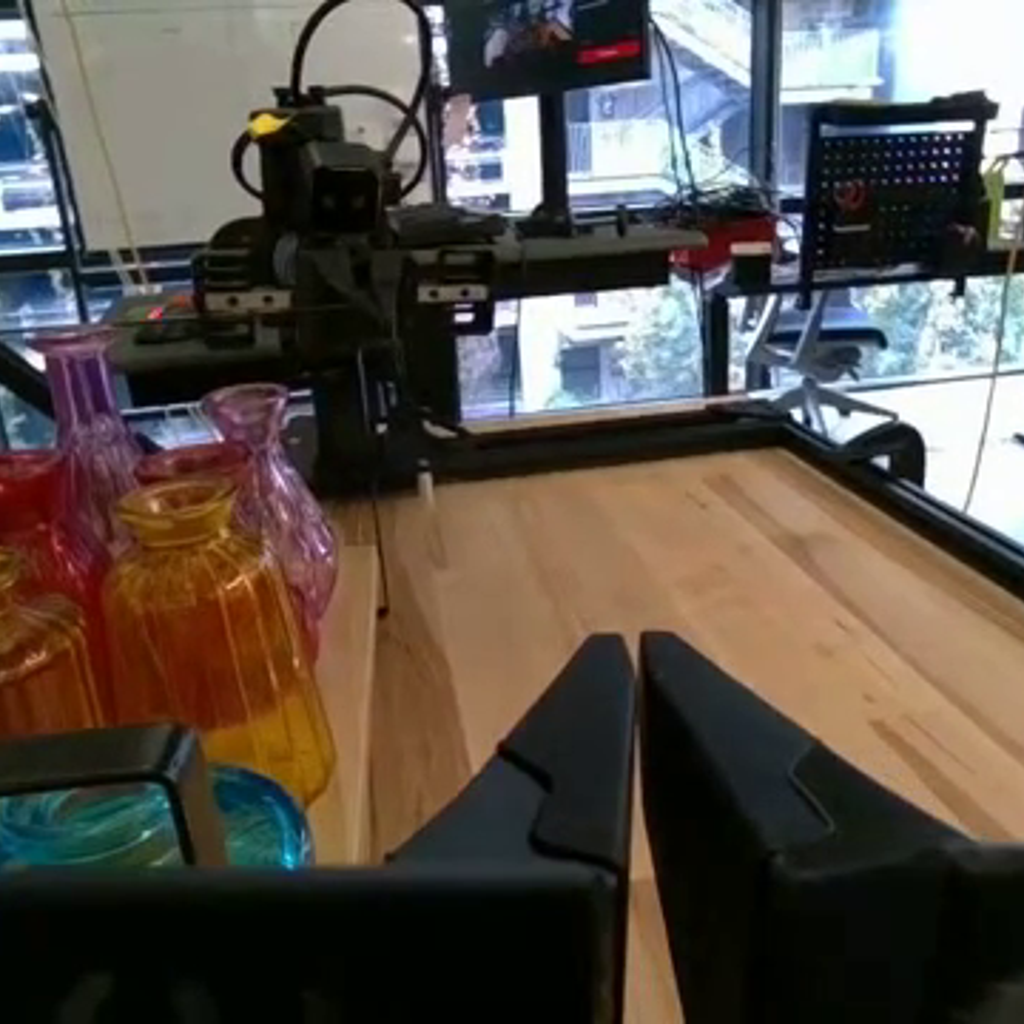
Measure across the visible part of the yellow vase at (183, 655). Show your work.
True size: about 5.5 cm
Edges: (114, 675), (295, 625)
Size in the image = sqrt((295 - 114)^2 + (675 - 625)^2) = 188 px
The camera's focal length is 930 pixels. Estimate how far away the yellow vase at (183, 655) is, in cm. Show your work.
Distance = focal length * true size / size in the image = 930 * 5.5 / 188 = 27.2 cm
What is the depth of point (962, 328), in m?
3.70
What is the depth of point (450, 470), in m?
0.78
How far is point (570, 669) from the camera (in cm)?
9.3
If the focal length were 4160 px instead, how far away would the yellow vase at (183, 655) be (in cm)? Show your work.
Distance = focal length * true size / size in the image = 4160 * 5.5 / 188 = 121.7 cm
